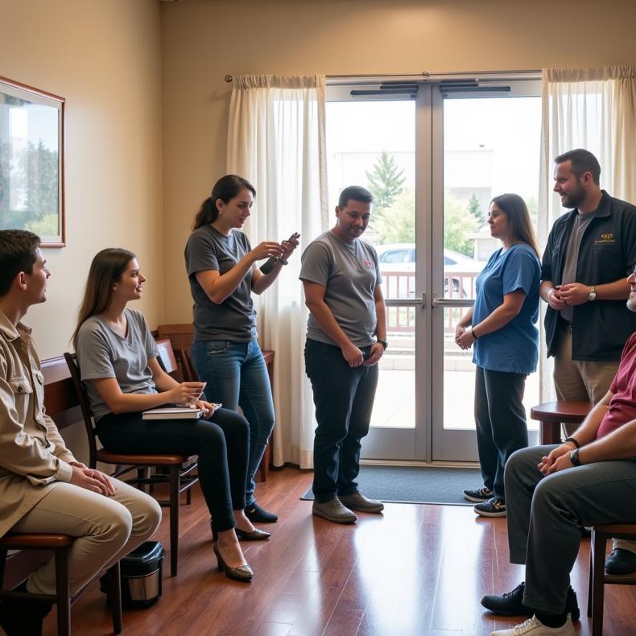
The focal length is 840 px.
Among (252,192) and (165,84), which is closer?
(252,192)

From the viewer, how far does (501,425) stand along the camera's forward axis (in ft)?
13.1

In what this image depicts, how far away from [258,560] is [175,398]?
0.82 m

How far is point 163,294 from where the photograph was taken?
5.24 m

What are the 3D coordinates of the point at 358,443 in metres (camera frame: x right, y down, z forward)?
(0.21, 0.63, 4.25)

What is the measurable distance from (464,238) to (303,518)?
2.01 m

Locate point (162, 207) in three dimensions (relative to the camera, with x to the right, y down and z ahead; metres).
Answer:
(-0.97, -0.69, 5.24)

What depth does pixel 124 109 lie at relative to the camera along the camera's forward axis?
4655 millimetres

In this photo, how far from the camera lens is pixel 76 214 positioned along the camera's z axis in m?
4.13

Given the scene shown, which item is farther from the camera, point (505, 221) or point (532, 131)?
point (532, 131)

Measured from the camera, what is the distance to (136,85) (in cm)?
482

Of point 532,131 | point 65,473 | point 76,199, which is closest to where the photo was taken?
point 65,473

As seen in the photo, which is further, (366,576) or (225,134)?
(225,134)

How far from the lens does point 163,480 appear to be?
353cm

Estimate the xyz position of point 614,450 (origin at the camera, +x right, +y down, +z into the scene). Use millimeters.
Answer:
(905, 403, 2558)

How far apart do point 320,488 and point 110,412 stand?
49.3 inches

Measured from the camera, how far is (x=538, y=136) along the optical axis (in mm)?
4999

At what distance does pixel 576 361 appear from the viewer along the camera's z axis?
3.67m

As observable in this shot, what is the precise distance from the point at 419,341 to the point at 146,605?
2.58m

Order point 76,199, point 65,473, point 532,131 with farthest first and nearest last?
point 532,131, point 76,199, point 65,473

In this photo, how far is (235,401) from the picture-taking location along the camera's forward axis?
12.3 feet

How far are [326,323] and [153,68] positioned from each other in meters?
2.21

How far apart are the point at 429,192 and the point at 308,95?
0.94m
